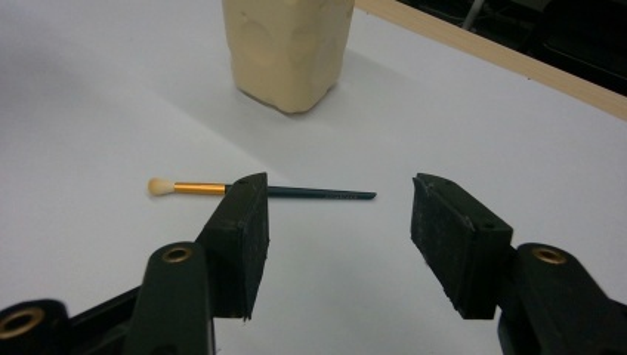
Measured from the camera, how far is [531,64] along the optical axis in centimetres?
38.4

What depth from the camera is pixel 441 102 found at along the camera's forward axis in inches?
12.29

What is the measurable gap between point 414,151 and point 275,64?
134mm

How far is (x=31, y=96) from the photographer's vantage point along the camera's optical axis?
0.881ft

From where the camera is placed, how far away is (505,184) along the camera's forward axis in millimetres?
260

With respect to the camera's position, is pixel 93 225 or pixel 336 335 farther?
pixel 93 225

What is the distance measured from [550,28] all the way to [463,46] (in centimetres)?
71.7

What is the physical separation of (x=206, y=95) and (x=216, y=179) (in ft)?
0.309

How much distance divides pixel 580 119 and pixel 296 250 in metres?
0.316

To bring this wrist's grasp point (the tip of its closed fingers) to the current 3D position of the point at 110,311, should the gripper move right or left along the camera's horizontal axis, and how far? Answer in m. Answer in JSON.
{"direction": "left", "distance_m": 0.048}

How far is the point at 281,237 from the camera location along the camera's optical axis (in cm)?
21.6

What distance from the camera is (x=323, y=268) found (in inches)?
8.11

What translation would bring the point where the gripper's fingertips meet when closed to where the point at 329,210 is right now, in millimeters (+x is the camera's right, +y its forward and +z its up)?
(3, 118, -18)

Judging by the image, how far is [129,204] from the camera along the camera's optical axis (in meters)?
0.219

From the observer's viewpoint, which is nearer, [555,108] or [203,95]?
[203,95]

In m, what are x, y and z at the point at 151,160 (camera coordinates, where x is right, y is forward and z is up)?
(-0.122, 0.242, 0.012)

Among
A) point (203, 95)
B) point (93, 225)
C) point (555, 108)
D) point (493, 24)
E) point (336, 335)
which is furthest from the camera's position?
point (493, 24)

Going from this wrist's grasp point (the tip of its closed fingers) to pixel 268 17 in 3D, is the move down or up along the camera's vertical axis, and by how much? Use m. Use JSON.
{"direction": "up", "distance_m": 0.113}

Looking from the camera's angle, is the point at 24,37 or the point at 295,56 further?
the point at 24,37

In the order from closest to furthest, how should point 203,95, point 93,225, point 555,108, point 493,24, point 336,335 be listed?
point 336,335
point 93,225
point 203,95
point 555,108
point 493,24

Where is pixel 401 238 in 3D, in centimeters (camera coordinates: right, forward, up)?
(6.1, 22.3, -4.3)

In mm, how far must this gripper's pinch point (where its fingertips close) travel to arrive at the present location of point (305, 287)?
106

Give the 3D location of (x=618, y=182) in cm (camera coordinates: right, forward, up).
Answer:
(26.1, 27.2, -0.5)

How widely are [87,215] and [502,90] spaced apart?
0.385 metres

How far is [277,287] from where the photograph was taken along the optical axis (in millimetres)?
196

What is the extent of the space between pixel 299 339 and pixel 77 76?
29.5cm

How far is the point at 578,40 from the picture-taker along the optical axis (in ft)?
2.868
